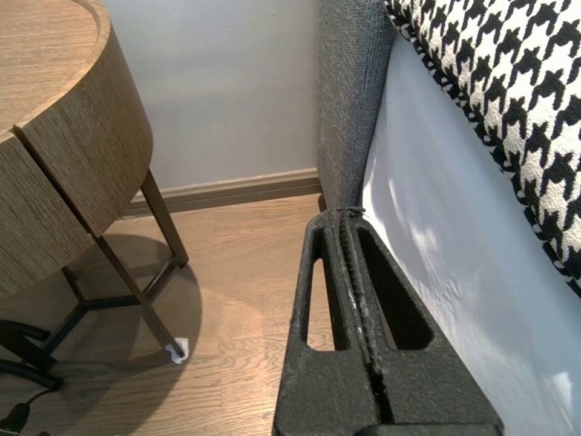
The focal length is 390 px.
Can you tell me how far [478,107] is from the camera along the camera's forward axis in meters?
0.269

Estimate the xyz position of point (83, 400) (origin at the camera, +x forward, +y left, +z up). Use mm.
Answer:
(723, 402, -354)

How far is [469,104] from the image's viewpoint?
28.6 cm

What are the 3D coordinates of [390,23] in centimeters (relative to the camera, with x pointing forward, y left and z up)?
(37.5, -9.4, 18.3)

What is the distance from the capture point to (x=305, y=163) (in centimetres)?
95.9

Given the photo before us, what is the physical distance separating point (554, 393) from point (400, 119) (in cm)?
27.6

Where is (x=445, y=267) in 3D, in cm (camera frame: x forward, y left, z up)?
(40.0, -15.5, -5.0)

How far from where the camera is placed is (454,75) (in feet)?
0.960

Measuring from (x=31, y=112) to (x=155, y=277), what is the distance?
0.573m

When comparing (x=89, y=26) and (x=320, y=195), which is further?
(x=320, y=195)

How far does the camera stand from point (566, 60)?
0.755 ft

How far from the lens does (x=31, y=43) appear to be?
41.0 cm

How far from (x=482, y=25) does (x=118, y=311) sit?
84.0 cm

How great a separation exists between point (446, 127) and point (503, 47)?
0.094m

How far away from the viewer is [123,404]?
72.1 cm

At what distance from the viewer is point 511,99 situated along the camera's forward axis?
24.8 centimetres

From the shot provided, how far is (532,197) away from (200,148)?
75.6 centimetres

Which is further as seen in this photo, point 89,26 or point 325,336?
point 325,336

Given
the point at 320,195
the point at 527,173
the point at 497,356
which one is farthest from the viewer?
the point at 320,195

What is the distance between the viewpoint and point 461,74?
0.287 meters

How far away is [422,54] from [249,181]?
0.696 metres

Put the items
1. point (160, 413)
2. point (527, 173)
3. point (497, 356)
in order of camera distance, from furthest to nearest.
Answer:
1. point (160, 413)
2. point (497, 356)
3. point (527, 173)

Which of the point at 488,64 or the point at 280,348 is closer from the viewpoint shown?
the point at 488,64
